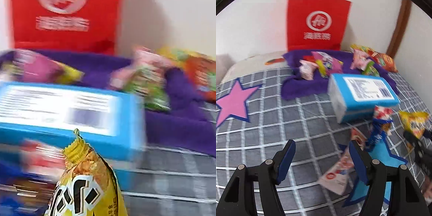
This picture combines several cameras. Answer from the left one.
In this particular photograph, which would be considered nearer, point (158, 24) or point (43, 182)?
point (43, 182)

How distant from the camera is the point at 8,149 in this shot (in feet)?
0.591

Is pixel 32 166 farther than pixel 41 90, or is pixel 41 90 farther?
pixel 41 90

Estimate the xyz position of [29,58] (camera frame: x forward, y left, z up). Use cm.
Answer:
(28.9, 10.2, 7.0)

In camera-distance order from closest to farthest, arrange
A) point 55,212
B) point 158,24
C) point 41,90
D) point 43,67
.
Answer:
point 55,212 < point 41,90 < point 43,67 < point 158,24

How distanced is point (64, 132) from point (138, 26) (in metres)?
0.453

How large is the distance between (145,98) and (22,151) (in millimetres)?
182

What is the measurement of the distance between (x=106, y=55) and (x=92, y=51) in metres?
0.041

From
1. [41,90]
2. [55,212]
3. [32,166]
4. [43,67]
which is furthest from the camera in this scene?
[43,67]

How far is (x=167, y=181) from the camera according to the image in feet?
0.701

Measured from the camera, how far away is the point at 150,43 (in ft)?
1.868

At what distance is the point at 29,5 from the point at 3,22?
0.163m

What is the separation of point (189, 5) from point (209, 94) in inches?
11.00

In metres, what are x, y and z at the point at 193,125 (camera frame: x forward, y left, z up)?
(0.254, -0.101, -0.017)

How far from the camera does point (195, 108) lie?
0.958 feet

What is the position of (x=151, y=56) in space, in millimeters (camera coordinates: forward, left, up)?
(391, -76, 93)

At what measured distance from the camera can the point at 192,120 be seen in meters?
0.256

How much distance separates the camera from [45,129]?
0.174m

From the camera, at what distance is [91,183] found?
78 mm

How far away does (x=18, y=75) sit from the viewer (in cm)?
27.8

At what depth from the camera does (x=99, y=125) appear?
0.184 meters

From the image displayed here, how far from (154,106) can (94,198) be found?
0.242 metres

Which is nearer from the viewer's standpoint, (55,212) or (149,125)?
(55,212)
